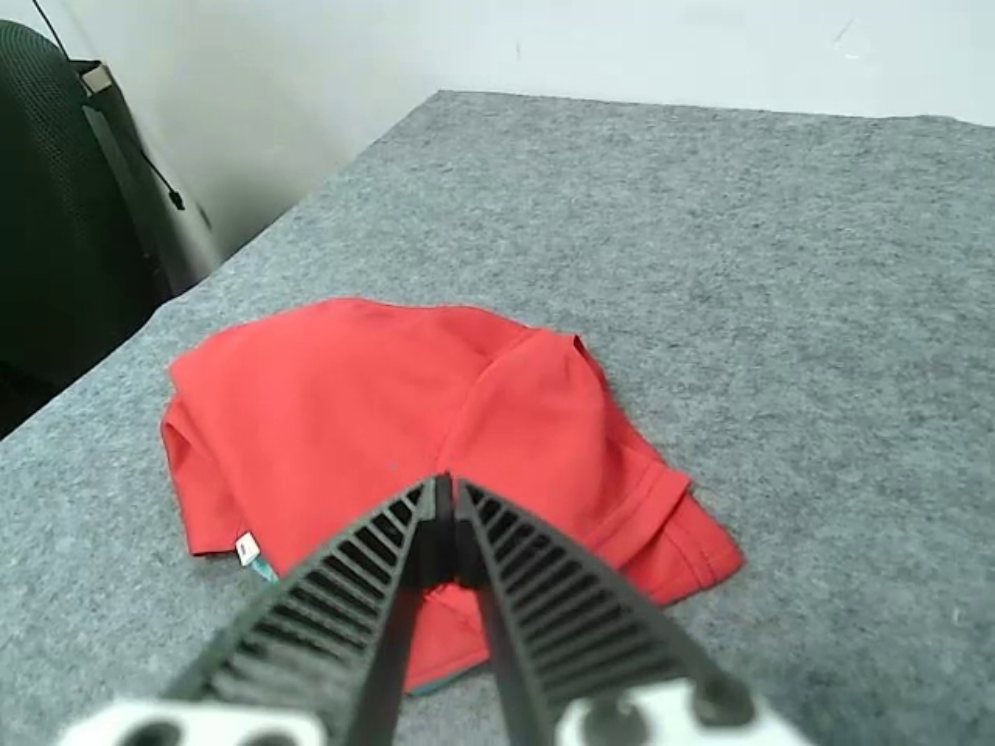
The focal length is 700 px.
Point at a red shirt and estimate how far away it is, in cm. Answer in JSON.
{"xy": [406, 404], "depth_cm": 28.0}
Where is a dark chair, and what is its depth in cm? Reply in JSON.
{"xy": [62, 204], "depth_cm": 51.9}
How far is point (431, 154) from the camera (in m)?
0.531
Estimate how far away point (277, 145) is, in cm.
78.9
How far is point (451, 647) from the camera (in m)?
0.235
